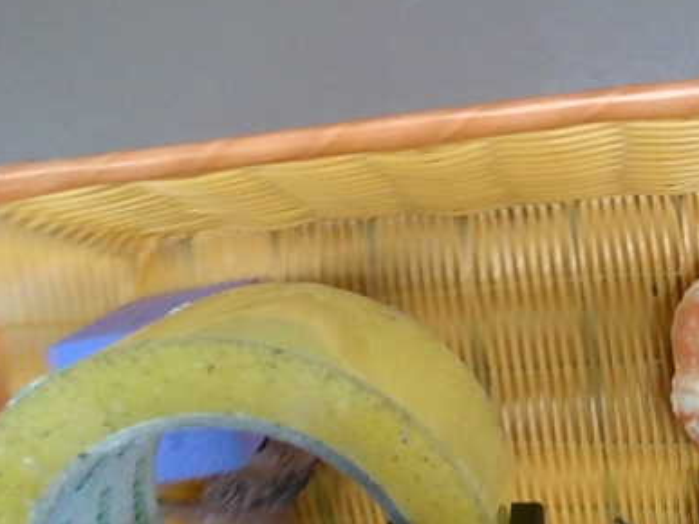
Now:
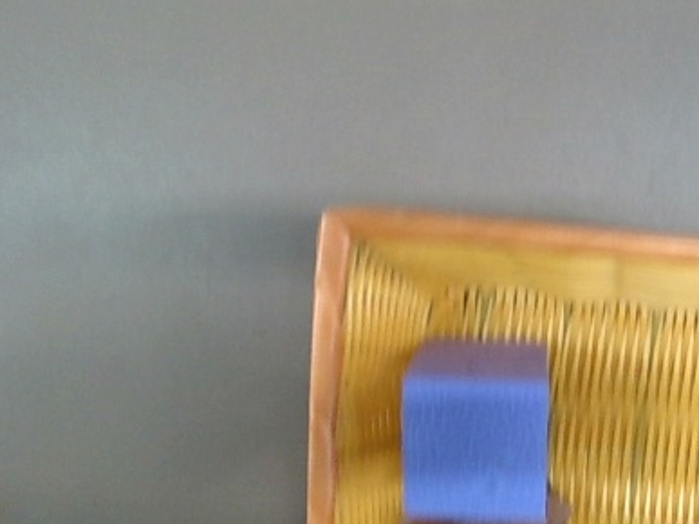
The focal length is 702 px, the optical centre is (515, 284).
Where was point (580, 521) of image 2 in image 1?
hidden
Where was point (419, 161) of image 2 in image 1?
[93, 114]
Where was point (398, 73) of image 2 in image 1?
[44, 21]
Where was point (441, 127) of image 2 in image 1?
[104, 71]
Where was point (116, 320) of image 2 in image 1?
out of view
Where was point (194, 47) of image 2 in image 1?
out of view
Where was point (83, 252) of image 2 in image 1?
out of view
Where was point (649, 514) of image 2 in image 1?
hidden
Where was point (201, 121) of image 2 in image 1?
out of view
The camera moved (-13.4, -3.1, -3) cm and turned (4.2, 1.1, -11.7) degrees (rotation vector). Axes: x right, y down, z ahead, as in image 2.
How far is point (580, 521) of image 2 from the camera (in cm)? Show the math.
Match in image 1: hidden, so can't triangulate
Estimated depth: about 35.0 cm
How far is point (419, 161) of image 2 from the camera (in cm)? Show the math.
Match in image 1: (93, 114)
Lens distortion: small
With the camera's turn undone = (93, 114) rotated by (-4.2, -1.1, 11.7) degrees = (121, 84)
Shift in x = 121 - 419 = -298 px
Pixels from centre = 121 - 515 = -394 px
Depth = (focal length * move right - pixels from centre * move ahead) / shift = (702 * (-13.4) - (-394) * (-3)) / (-298) = (-9406.8 - 1182) / (-298) = -10588.8 / (-298) = 35.5 cm
